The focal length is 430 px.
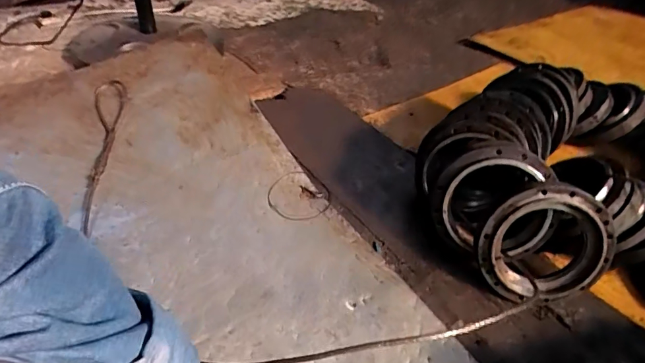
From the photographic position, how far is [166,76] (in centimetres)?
99.2

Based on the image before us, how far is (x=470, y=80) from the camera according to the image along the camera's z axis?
120.6 cm

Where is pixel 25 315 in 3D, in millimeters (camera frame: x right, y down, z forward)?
(-141, 64, 204)

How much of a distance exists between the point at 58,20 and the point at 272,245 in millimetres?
1328

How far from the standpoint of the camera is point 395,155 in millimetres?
933

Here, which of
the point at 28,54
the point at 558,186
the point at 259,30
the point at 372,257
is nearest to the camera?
the point at 558,186

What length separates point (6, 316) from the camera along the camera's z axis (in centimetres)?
19.5

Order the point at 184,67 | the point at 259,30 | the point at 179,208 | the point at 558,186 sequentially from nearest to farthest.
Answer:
the point at 558,186, the point at 179,208, the point at 184,67, the point at 259,30

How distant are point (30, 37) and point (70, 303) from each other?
156.1 cm

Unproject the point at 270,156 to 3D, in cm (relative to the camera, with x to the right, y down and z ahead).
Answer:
(-10.3, -4.9, 85.3)

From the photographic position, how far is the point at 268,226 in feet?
2.482

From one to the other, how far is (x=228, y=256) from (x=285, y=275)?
0.098 metres

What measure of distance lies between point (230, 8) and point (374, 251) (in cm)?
136.8

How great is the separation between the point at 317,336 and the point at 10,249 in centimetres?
48.1

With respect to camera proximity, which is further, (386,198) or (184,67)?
(184,67)

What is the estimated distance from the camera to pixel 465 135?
0.732 metres

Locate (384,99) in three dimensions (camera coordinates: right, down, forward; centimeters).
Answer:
(16.6, -21.9, 114.5)

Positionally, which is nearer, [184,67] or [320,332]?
[320,332]

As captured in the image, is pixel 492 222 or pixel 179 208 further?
pixel 179 208

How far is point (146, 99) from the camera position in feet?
3.132

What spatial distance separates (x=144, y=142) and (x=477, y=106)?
2.139 feet

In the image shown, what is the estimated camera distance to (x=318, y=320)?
0.631m

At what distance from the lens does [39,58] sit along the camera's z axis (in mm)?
1306
